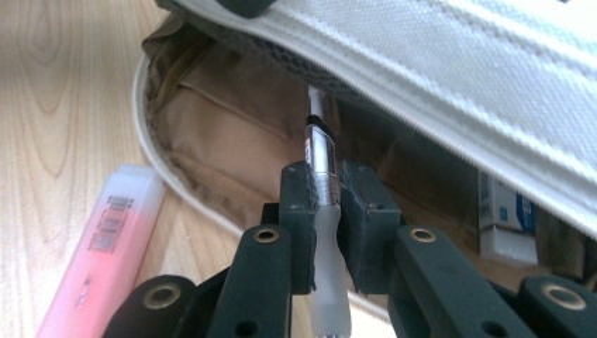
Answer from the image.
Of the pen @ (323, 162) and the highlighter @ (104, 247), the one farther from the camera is the highlighter.
